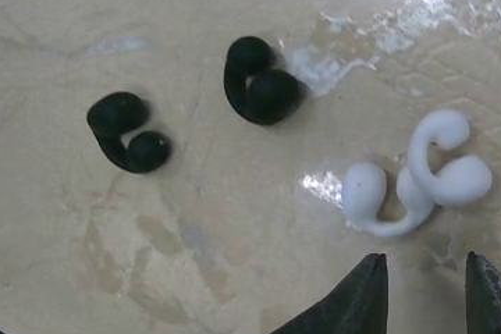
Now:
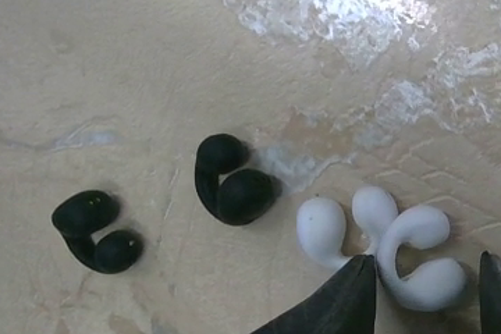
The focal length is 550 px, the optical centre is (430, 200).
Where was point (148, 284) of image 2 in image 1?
[175, 185]
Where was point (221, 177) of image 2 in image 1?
[249, 79]
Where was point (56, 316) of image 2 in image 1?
[86, 217]
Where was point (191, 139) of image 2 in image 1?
[219, 45]
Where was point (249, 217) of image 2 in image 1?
[274, 119]
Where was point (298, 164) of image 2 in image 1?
[322, 68]
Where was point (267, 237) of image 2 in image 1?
[291, 138]
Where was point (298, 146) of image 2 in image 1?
[323, 51]
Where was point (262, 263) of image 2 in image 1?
[286, 164]
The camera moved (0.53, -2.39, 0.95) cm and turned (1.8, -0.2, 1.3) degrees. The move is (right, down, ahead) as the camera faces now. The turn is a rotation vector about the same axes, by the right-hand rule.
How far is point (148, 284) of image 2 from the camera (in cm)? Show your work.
In image 1: (175, 185)
Lens distortion: small
Corrected for the turn = (175, 185) rotated by (-1.8, 0.2, -1.3) degrees = (177, 208)
Parallax in y = 208 - 284 = -76 px
Pixels from centre = 208 - 200 = 8 px
Depth = (focal length · move down - pixels from centre · move ahead) / parallax = (550 · (-2.39) - 8 · 0.95) / (-76) = (-1314.5 - 7.6) / (-76) = -1322.1 / (-76) = 17.4 cm
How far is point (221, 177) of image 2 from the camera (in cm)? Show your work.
In image 1: (249, 79)
Lens distortion: small
Corrected for the turn = (249, 79) rotated by (-1.8, 0.2, -1.3) degrees = (250, 101)
Parallax in y = 101 - 177 = -76 px
Pixels from centre = 101 - 200 = -99 px
Depth = (focal length · move down - pixels from centre · move ahead) / parallax = (550 · (-2.39) - (-99) · 0.95) / (-76) = (-1314.5 - (-94.05)) / (-76) = -1220.45 / (-76) = 16.1 cm
